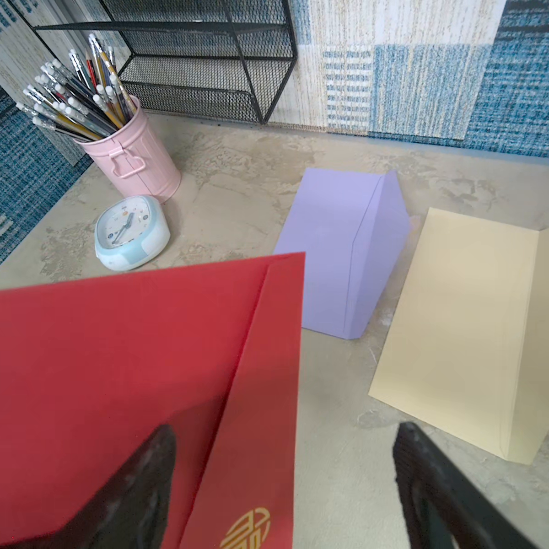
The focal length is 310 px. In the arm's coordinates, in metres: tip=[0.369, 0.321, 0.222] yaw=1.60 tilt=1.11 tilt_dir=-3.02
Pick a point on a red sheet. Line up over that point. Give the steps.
Red sheet: at (10, 391)
Going straight down, the gripper lands at: (330, 493)
Offset right in the image ≈ -0.058 m
Offset up in the image ≈ 0.006 m
Image right, in the arm's axes = (cos(yaw), sin(yaw)) = (cos(1.60), sin(1.60)) = (-0.029, 1.000)
Image up, in the arm's axes = (-sin(yaw), cos(yaw)) = (-1.000, -0.029)
Move = offset right × image right + offset up × image up = -0.058 × (-0.029, 1.000) + 0.006 × (-1.000, -0.029) = (-0.004, -0.058) m
Target = tip + move = (0.369, 0.321) + (-0.004, -0.058) = (0.365, 0.263) m
Distance to move = √((-0.004)² + (-0.058)²) = 0.058 m
Already lined up (within 0.02 m)? 0.058 ≥ 0.02, so no
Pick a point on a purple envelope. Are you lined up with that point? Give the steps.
Purple envelope: at (346, 223)
Going straight down, the gripper lands at: (330, 493)
Offset right in the image ≈ 0.044 m
Offset up in the image ≈ 0.260 m
Image right, in the arm's axes = (cos(yaw), sin(yaw)) = (cos(1.60), sin(1.60)) = (-0.029, 1.000)
Image up, in the arm's axes = (-sin(yaw), cos(yaw)) = (-1.000, -0.029)
Move = offset right × image right + offset up × image up = 0.044 × (-0.029, 1.000) + 0.260 × (-1.000, -0.029) = (-0.261, 0.036) m
Target = tip + move = (0.369, 0.321) + (-0.261, 0.036) = (0.108, 0.357) m
Distance to move = √((-0.261)² + 0.036²) = 0.263 m
Lined up (within 0.02 m)? 0.263 ≥ 0.02, so no
